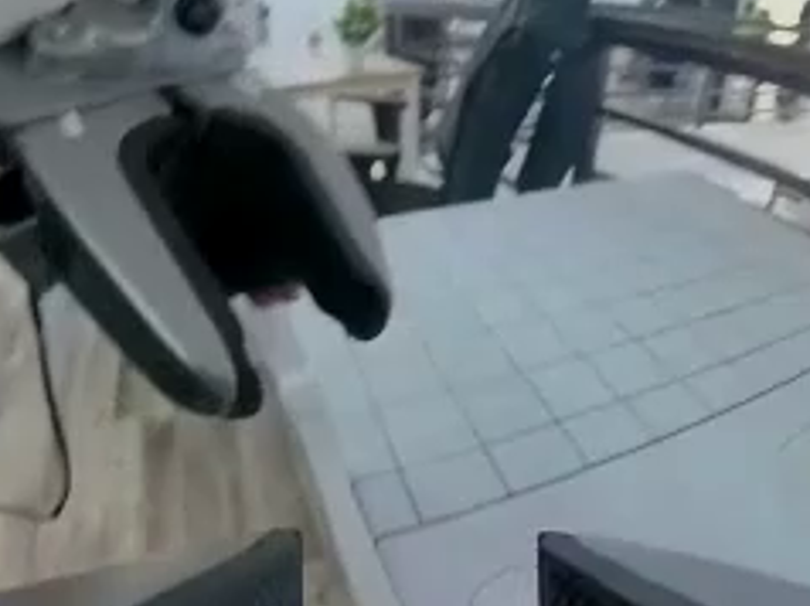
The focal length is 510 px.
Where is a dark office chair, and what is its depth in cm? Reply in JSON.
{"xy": [522, 80], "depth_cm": 103.1}
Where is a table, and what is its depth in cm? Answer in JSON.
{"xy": [760, 318], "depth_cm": 51.2}
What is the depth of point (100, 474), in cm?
117.2
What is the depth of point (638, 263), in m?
0.617
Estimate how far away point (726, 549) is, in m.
0.293
